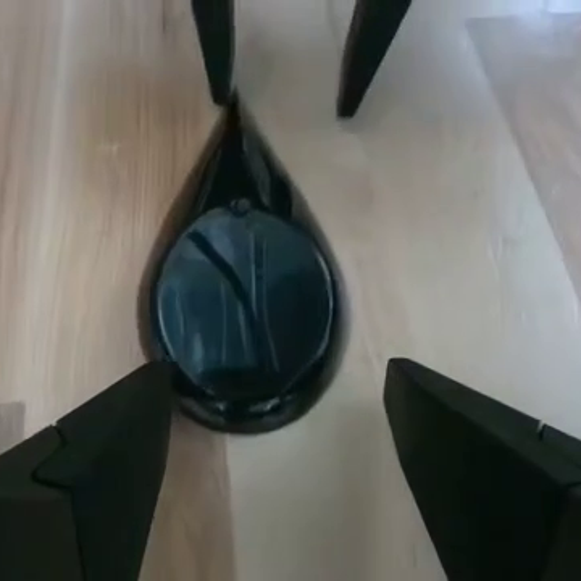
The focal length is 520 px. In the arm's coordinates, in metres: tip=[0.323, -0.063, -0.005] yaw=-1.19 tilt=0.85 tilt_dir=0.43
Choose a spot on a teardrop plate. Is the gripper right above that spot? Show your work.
Teardrop plate: at (242, 299)
Where the gripper would land: (282, 386)
Offset right in the picture ≈ -0.008 m
Offset up in the picture ≈ 0.016 m
Picture right, in the arm's axes = (cos(yaw), sin(yaw)) = (cos(-1.19), sin(-1.19)) = (0.372, -0.928)
Picture up, in the arm's axes = (-sin(yaw), cos(yaw)) = (0.928, 0.372)
Move = offset right × picture right + offset up × picture up = -0.008 × (0.372, -0.928) + 0.016 × (0.928, 0.372) = (0.012, 0.013) m
New position = tip + move = (0.323, -0.063) + (0.012, 0.013) = (0.335, -0.050) m
Distance to move = √(0.012² + 0.013²) = 0.018 m
Lined up (within 0.02 m)? 0.018 < 0.02, so yes
